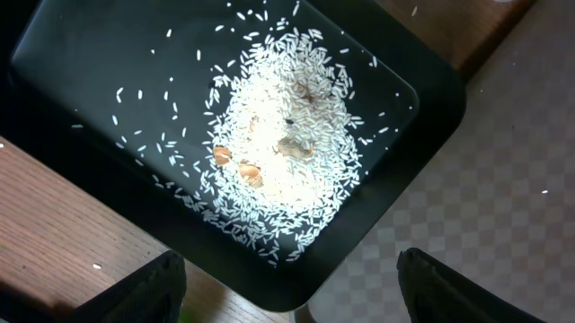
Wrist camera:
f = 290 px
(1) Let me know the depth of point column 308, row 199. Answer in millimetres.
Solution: Approximately 212 millimetres
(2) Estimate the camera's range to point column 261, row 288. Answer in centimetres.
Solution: Approximately 20.2 centimetres
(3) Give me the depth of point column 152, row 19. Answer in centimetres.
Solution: Approximately 19.2 centimetres
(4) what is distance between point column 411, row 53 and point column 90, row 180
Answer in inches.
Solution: Approximately 8.3 inches
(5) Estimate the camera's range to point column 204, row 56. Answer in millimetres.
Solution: Approximately 196 millimetres
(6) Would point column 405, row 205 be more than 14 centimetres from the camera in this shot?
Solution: Yep
